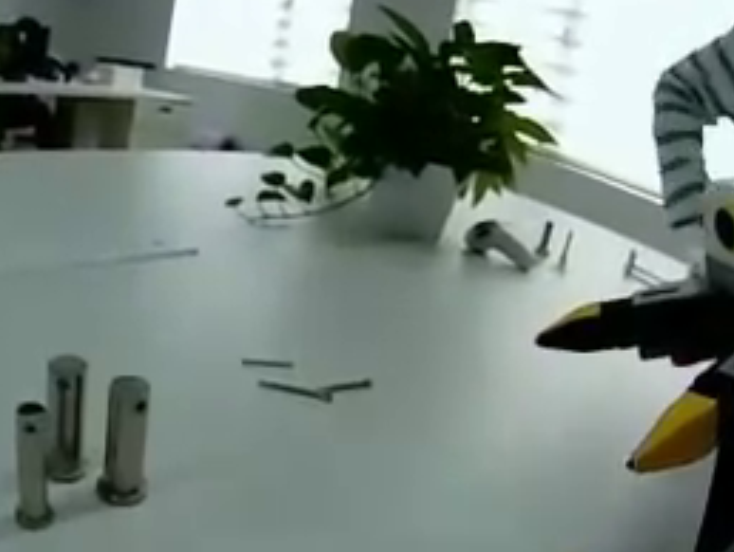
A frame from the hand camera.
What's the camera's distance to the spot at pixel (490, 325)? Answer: roughly 26.6 in
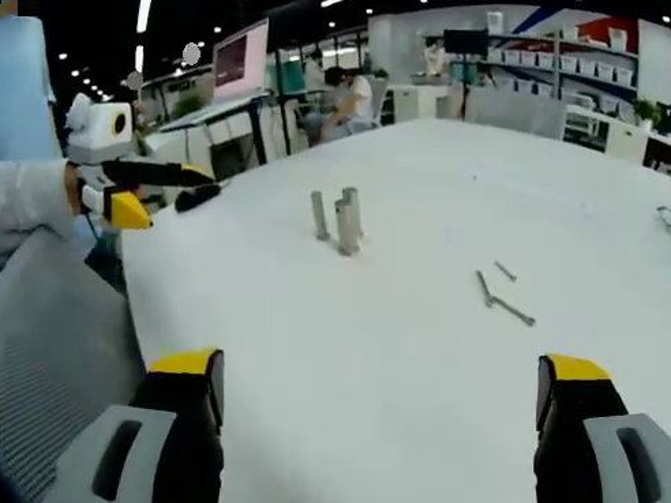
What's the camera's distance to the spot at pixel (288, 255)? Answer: roughly 14.0 in
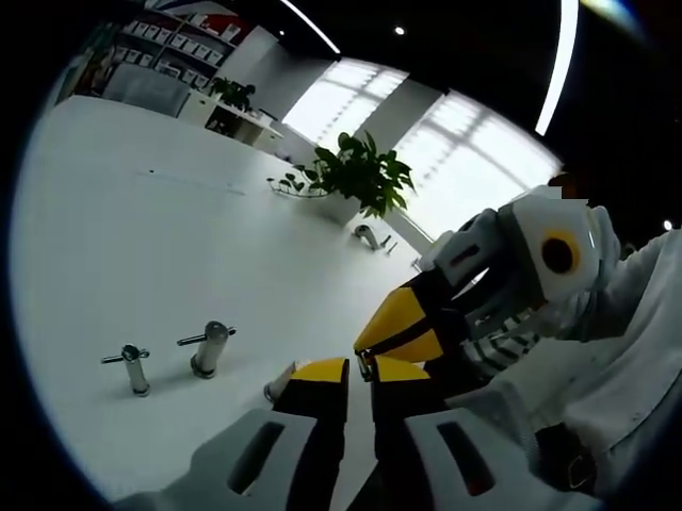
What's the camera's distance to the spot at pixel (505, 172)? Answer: roughly 78.0 in
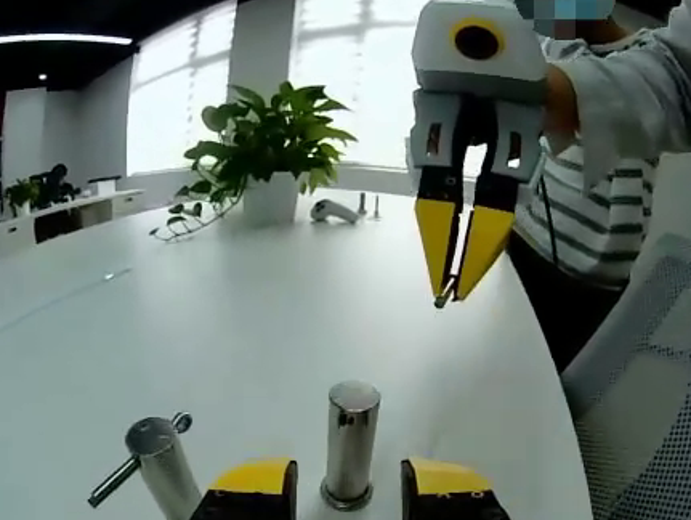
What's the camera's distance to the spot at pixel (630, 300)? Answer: roughly 8.0 in
